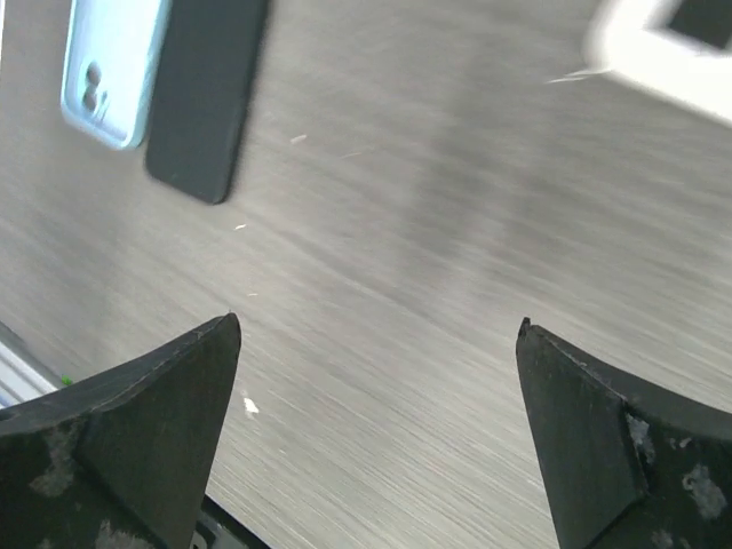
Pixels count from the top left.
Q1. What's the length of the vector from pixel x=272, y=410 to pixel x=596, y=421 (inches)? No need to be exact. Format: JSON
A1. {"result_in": 11}

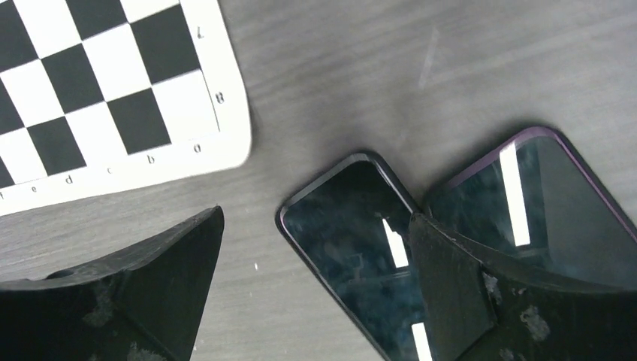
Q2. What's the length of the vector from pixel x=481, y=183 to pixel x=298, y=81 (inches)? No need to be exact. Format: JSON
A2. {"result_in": 4}

